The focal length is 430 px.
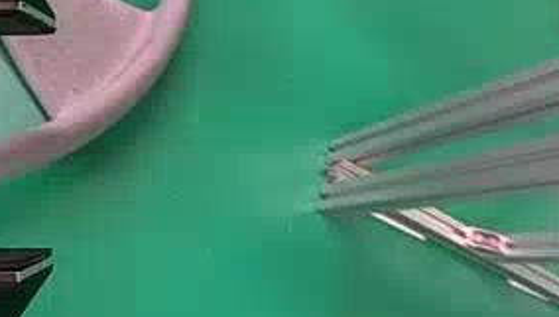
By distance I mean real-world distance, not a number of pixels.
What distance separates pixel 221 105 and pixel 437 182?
15.1cm

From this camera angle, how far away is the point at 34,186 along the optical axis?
223 mm

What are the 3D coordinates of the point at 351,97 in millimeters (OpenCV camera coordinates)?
(62, -54, 379)

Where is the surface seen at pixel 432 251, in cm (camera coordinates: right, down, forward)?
(13.4, 8.2, 39.4)

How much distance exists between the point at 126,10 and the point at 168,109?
67 mm

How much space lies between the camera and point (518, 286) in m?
0.45

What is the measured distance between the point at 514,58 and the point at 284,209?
41.9 centimetres

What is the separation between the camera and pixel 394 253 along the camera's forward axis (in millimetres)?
367

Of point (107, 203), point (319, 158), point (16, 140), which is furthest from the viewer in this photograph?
point (319, 158)

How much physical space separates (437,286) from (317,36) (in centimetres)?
24.3

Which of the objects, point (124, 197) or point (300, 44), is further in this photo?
point (300, 44)

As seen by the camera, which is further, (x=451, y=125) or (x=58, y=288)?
(x=451, y=125)

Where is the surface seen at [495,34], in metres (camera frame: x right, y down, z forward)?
(0.267, -0.156, 0.549)

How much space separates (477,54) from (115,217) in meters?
0.45

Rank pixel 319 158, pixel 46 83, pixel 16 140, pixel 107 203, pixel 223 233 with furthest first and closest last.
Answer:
pixel 319 158 > pixel 223 233 > pixel 107 203 > pixel 46 83 > pixel 16 140

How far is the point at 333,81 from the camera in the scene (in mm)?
371

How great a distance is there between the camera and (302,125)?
340 mm

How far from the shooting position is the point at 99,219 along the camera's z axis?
0.24 meters

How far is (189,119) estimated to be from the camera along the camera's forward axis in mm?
286

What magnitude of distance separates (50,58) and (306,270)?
0.719 feet

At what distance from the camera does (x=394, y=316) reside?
35.3 cm

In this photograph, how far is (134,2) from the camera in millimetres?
273
